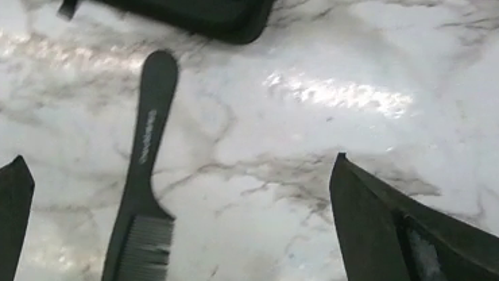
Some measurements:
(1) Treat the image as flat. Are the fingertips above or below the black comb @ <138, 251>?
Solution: In the image, the fingertips are above the black comb @ <138, 251>.
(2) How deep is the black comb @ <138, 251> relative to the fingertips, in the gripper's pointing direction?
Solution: That'd be 5.0 centimeters.
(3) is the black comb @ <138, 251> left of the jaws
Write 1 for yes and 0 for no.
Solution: 1
